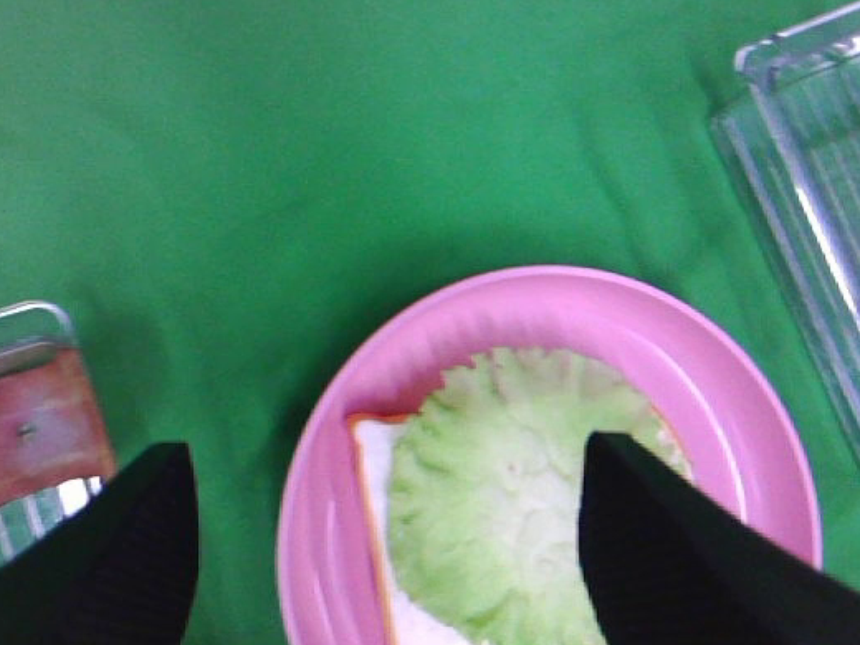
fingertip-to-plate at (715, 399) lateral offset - Right 13.8 centimeters.
